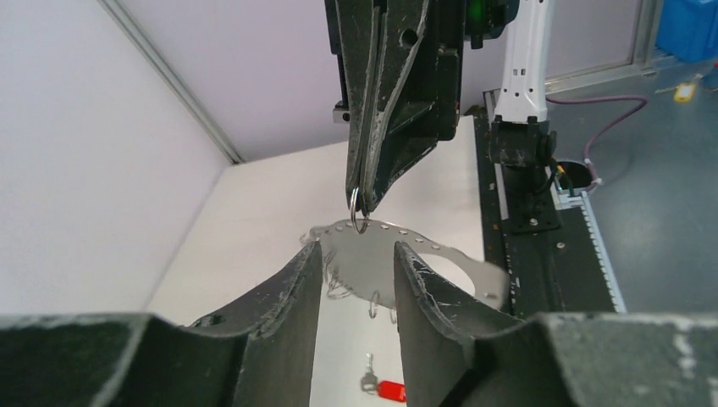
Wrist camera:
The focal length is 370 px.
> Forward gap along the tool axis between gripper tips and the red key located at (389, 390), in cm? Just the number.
3.6
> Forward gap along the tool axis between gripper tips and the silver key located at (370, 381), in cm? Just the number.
5.0
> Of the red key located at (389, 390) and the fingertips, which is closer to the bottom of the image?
The red key located at (389, 390)
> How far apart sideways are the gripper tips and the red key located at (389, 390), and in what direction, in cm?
right: 4.0
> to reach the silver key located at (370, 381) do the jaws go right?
Yes
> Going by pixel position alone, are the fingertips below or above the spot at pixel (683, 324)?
Above
